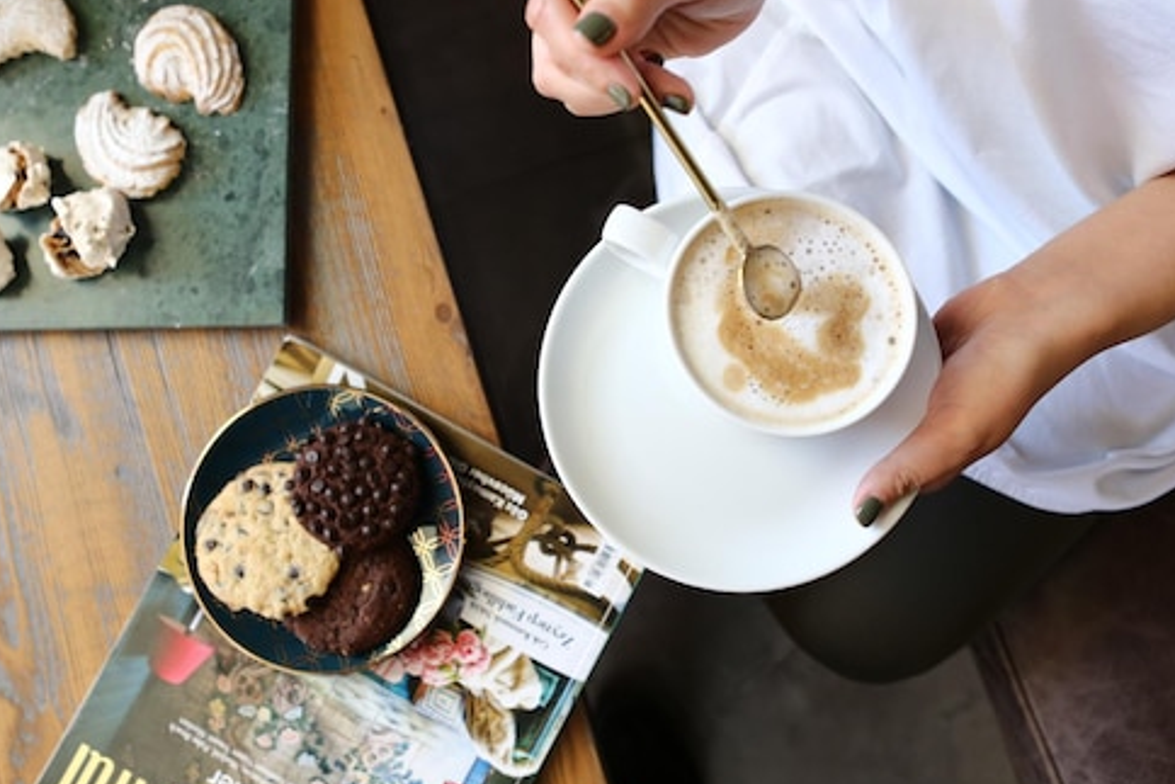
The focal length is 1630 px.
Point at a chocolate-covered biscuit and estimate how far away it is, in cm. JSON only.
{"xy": [358, 486], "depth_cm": 73.9}
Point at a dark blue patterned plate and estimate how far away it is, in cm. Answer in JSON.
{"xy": [282, 445], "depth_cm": 76.9}
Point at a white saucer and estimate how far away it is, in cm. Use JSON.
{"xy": [700, 452], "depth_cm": 66.9}
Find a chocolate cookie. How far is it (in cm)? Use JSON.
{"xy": [260, 547], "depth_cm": 74.6}
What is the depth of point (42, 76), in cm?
79.7
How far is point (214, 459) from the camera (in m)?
0.760
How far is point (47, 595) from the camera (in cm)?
77.7
